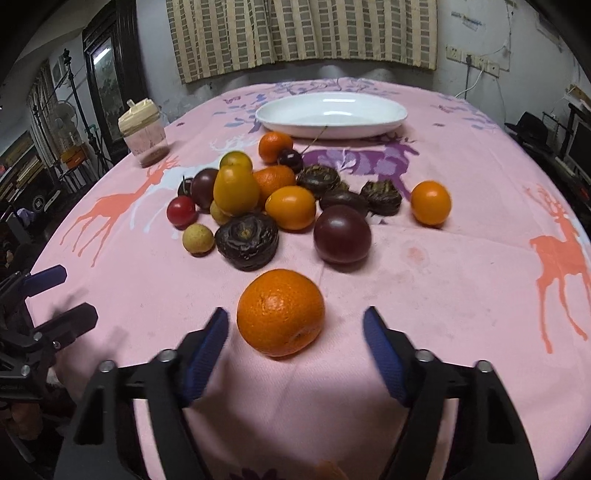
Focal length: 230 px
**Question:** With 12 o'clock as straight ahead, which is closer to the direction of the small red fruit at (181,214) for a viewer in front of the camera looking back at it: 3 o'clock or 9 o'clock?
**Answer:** 3 o'clock

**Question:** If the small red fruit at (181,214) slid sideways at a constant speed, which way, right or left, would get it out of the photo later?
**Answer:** right

